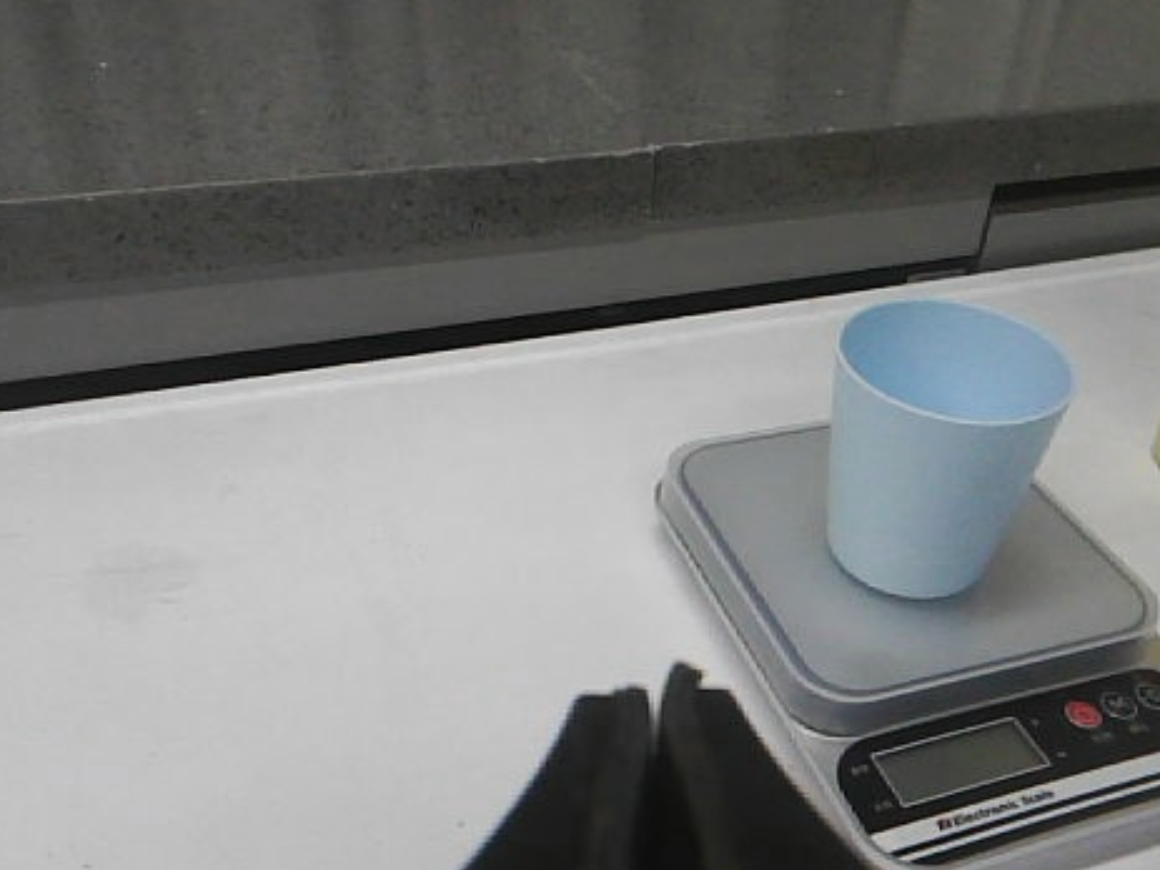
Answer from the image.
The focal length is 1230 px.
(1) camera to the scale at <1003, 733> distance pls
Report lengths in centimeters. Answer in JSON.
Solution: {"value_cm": 39.7}
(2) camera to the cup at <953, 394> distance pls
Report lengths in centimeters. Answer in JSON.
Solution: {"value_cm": 43.0}
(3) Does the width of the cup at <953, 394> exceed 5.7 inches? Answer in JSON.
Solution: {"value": false}
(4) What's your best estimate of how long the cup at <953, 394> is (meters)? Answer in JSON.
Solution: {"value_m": 0.102}
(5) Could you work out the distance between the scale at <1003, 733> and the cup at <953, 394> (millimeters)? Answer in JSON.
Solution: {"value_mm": 116}
